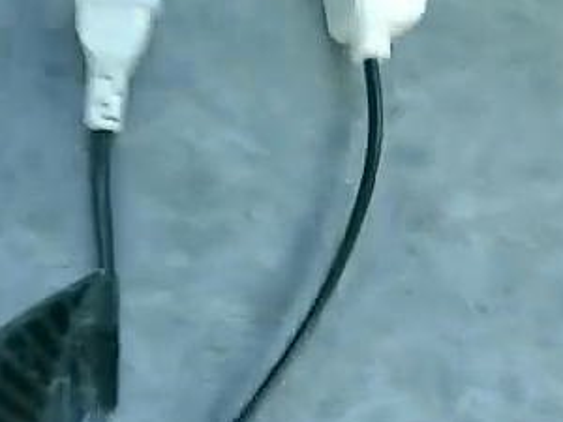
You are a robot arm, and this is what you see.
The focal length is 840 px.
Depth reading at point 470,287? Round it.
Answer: 23 centimeters
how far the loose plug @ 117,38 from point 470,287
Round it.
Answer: 11 centimeters
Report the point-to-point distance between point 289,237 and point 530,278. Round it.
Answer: 6 centimeters
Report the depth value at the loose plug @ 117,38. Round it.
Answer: 22 centimeters
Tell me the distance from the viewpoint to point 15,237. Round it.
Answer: 22 centimeters
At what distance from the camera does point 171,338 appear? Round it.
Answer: 22 centimeters
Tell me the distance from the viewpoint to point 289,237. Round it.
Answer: 23 centimeters
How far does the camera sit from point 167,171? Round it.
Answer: 23 centimeters
